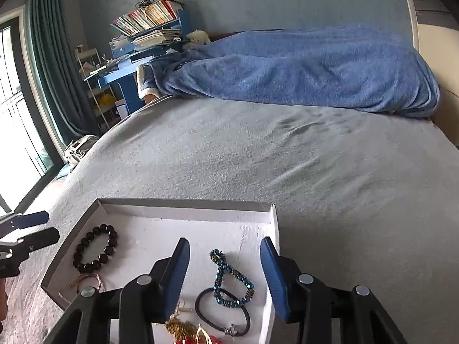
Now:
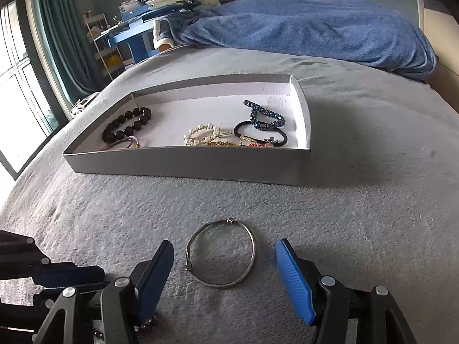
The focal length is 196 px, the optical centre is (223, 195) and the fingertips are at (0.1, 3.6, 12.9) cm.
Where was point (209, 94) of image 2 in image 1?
[178, 217]
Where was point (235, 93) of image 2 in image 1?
[206, 218]
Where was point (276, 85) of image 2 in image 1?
[254, 214]
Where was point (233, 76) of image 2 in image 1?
[204, 201]
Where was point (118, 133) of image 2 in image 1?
[86, 266]
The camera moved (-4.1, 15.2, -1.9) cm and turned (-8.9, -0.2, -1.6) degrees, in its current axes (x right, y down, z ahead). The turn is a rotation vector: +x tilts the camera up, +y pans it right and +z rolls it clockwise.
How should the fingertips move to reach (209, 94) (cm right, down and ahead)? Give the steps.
Match in image 1: (178, 217)
Lens distortion: too large to triangulate
Estimated depth: about 28.7 cm
Right of the camera: about -2.2 cm
Down from the camera: about -16.5 cm
Offset = (right, down, depth) - fingertips = (-2.2, -16.5, 28.7) - (0.1, 3.6, 12.9) = (-2.3, -20.1, 15.8) cm
If I closed now, would that point be between the fingertips? no
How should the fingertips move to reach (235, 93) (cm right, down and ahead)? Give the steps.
Match in image 1: (206, 218)
Lens distortion: too large to triangulate
Estimated depth: about 27.6 cm
Right of the camera: about 1.9 cm
Down from the camera: about -16.1 cm
Offset = (right, down, depth) - fingertips = (1.9, -16.1, 27.6) - (0.1, 3.6, 12.9) = (1.8, -19.7, 14.7) cm
If I closed now, would that point be between the fingertips? no
